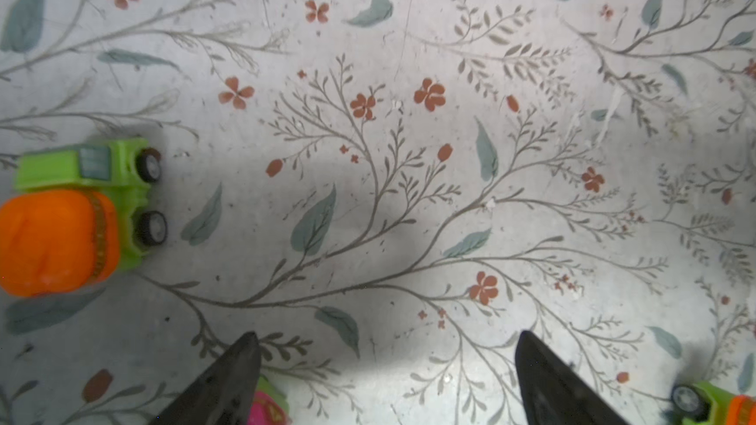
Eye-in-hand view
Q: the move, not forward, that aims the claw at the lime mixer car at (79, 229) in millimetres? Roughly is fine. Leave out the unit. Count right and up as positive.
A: -92, 36
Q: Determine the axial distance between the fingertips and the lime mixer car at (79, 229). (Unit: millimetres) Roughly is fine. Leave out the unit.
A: 13
